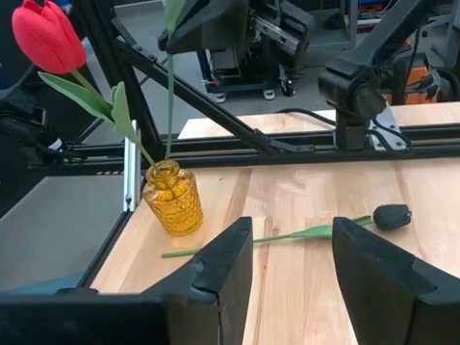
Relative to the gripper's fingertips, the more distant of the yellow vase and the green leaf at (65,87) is the yellow vase.
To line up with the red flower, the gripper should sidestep left.
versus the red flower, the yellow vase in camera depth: farther
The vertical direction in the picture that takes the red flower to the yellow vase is down.
